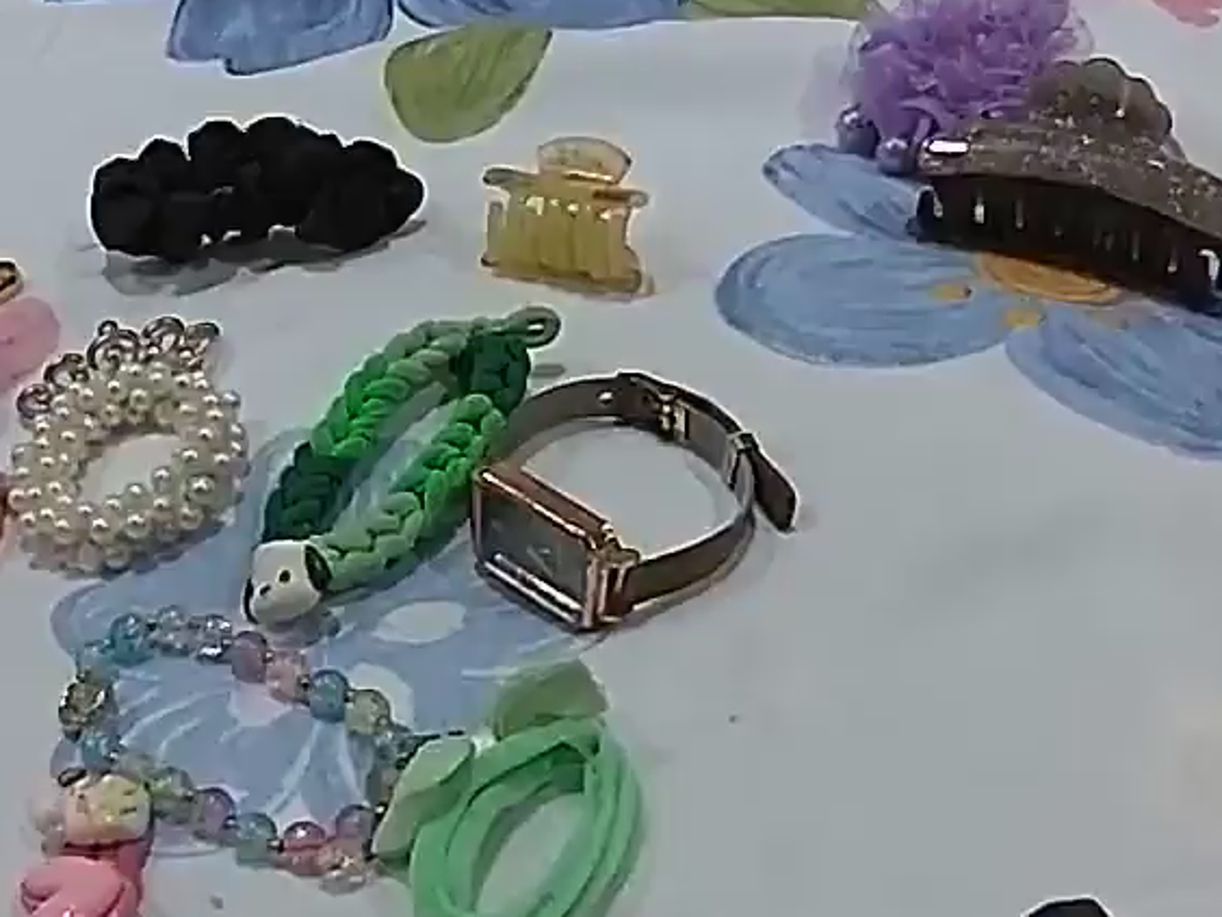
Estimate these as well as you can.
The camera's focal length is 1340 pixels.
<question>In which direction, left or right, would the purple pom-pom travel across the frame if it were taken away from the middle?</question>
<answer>right</answer>
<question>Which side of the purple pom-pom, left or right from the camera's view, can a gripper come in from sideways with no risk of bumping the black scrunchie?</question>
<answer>right</answer>
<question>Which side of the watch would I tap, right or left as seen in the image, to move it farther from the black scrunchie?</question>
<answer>left</answer>
